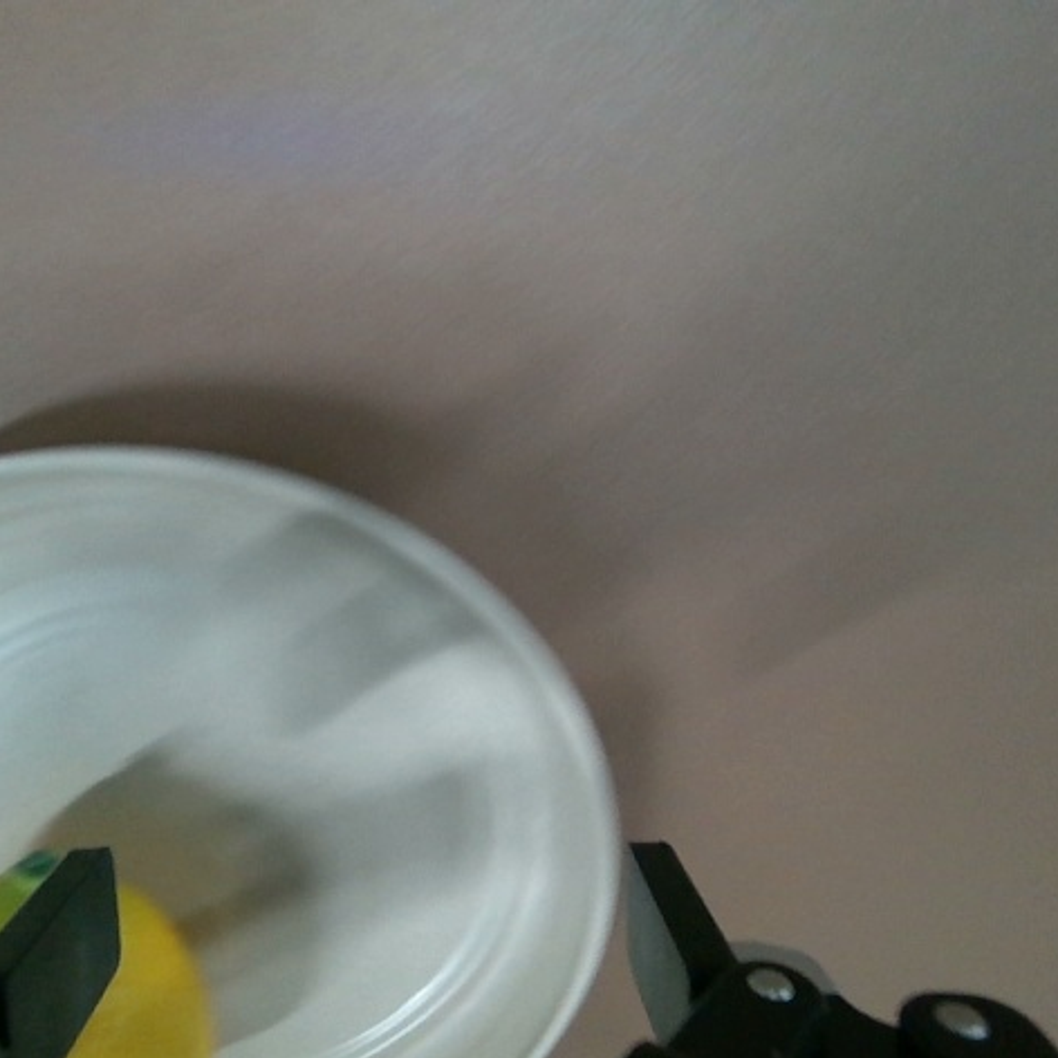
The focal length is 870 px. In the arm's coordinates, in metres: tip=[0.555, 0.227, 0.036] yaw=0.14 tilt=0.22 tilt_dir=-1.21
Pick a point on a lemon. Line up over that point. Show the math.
Lemon: at (149, 1029)
Where the gripper would land: (374, 751)
Gap right in the image: about -0.047 m
Gap up in the image: about -0.038 m
Image right, in the arm's axes = (cos(yaw), sin(yaw)) = (cos(0.14), sin(0.14)) = (0.990, 0.140)
Image up, in the arm's axes = (-sin(yaw), cos(yaw)) = (-0.140, 0.990)
Move = gap right * image right + gap up * image up = -0.047 * (0.990, 0.140) + (-0.038) * (-0.140, 0.990) = (-0.041, -0.044) m
New position = tip + move = (0.555, 0.227) + (-0.041, -0.044) = (0.514, 0.183) m
Length of the move = sqrt((-0.041)^2 + (-0.044)^2) = 0.060 m
Already lined up (within 0.02 m)? 0.060 >= 0.02, so no
